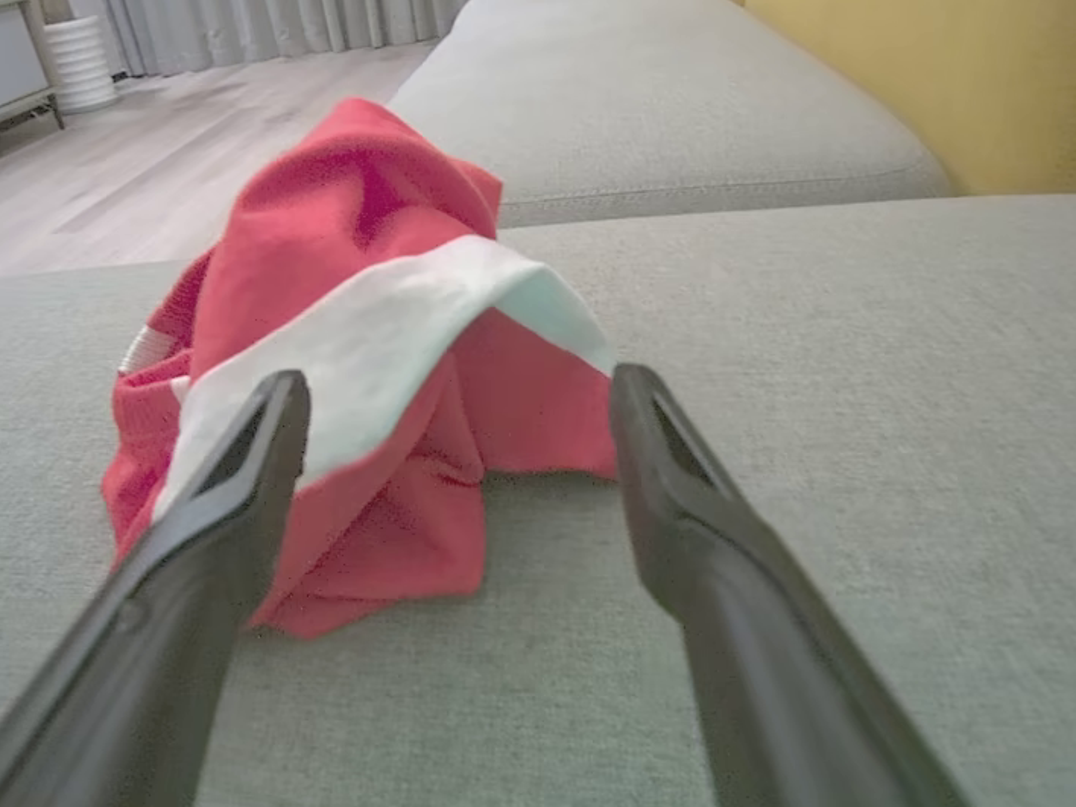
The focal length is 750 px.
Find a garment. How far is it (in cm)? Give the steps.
Position in the image: (371, 224)
Edges: (208, 250), (480, 579)
Size in pixels = √((480 - 208)² + (579 - 250)²) = 427 px
Physical size ≈ 11.4 cm
Depth = focal length × physical size / size in pixels = 750 × 11.4 / 427 = 20.0 cm
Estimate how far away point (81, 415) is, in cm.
32.0
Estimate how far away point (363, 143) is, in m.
0.187
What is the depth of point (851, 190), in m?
0.589
